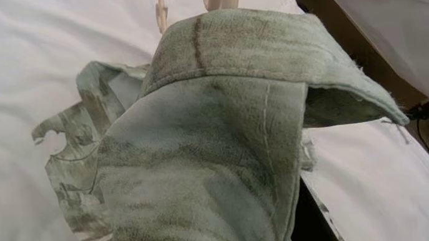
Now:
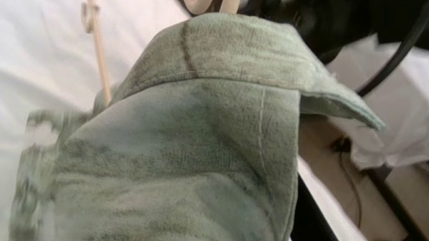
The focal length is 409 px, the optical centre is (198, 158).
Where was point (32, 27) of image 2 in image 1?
out of view
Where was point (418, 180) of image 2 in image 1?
out of view
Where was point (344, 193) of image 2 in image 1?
hidden
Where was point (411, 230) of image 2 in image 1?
out of view
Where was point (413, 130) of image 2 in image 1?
out of view
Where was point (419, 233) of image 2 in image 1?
out of view
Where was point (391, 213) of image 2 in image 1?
out of view
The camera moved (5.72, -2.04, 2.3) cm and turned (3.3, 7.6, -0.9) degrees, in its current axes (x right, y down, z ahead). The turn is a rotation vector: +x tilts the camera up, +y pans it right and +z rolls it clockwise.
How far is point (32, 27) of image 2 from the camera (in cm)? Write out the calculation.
Match in image 1: out of view, so can't triangulate
Depth by eye ≈ 49.1 cm
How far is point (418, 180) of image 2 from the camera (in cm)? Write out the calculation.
Match in image 1: out of view, so can't triangulate
Depth by eye ≈ 166.9 cm
